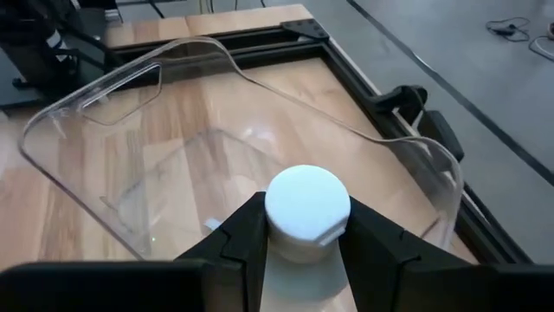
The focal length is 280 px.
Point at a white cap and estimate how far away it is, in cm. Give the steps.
Pixel: (306, 195)
Edge pixels: (302, 166), (315, 260)
Span in pixels = √((315 - 302)² + (260 - 166)²) = 95 px
True span ≈ 3.2 cm
Depth = focal length · true span / span in pixels = 280 · 3.2 / 95 = 9.4 cm
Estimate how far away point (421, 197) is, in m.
0.289
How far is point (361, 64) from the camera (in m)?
1.987
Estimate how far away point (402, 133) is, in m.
0.321
